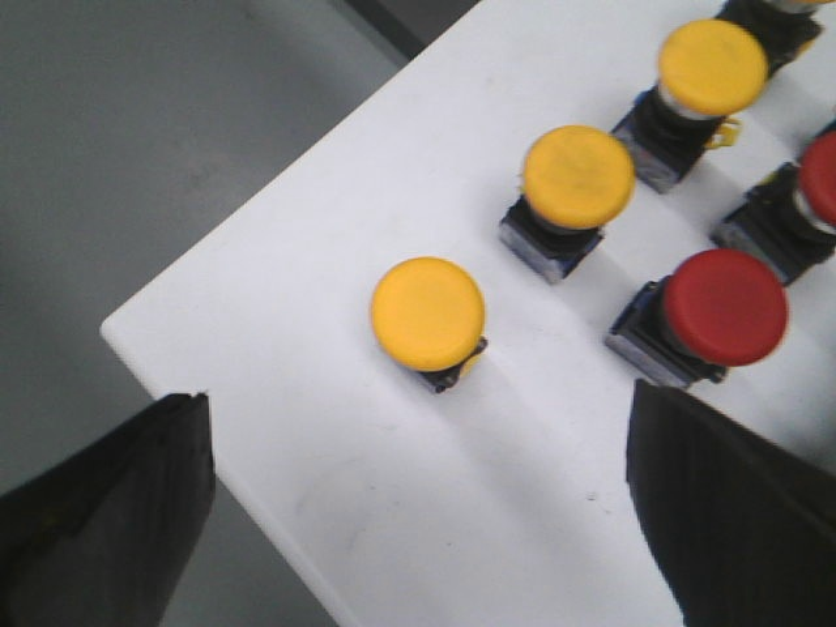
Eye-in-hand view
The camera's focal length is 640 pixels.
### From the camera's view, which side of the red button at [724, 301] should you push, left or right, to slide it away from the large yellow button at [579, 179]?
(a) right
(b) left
b

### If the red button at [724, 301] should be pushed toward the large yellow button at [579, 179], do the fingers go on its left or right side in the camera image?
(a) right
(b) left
a

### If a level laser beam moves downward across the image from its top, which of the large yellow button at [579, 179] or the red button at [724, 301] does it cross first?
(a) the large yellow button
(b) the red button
a

